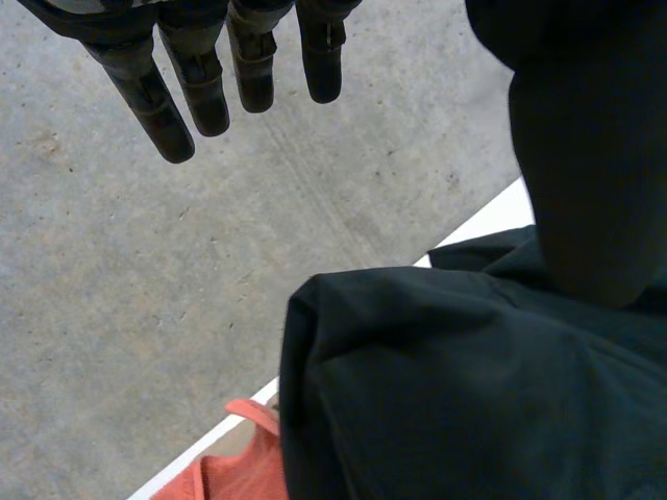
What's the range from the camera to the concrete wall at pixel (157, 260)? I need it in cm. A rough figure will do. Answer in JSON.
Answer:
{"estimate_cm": 53}
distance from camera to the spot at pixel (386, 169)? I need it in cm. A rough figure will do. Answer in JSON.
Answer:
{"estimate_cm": 64}
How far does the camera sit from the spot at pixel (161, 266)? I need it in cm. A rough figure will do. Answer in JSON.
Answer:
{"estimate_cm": 53}
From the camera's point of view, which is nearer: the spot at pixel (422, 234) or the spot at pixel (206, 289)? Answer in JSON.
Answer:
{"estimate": "spot at pixel (206, 289)"}
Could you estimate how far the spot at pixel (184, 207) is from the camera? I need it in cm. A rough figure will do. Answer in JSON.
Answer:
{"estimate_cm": 54}
